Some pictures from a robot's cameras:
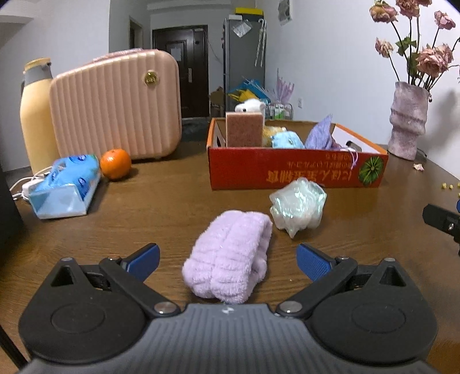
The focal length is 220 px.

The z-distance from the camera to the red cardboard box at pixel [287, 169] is thirty-two centimetres.
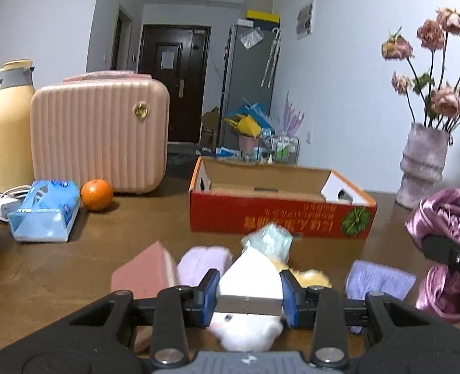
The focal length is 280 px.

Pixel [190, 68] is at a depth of four hundred forty-four centimetres.
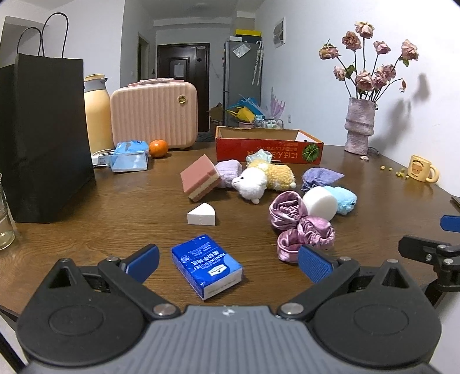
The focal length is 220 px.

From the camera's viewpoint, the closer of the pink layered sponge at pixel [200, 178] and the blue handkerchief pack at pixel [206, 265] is the blue handkerchief pack.
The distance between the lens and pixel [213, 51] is four hundred twenty-two centimetres.
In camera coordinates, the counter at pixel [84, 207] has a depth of thirty-seven centimetres.
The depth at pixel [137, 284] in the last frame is seven centimetres.
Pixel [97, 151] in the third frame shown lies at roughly sixty-nine centimetres from the camera.
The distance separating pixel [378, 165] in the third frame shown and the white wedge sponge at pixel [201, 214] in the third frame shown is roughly seventy-two centimetres.
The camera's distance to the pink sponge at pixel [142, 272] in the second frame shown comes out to twenty-five centimetres.
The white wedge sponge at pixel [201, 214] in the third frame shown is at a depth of thirty-three centimetres.
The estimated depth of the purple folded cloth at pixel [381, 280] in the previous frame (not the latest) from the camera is twenty-seven centimetres.
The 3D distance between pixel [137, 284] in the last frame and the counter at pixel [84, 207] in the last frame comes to forty centimetres.
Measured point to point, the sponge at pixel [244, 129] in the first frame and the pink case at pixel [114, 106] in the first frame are twenty-seven centimetres apart.
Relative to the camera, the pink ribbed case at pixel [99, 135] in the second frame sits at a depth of forty-nine centimetres.
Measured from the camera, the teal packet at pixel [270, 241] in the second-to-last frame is thirty-three centimetres away.
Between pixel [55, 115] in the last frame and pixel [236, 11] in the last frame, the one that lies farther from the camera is pixel [236, 11] in the last frame.
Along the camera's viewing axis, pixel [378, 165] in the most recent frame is seventy centimetres out.
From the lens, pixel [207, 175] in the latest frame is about thirty-nine centimetres away.
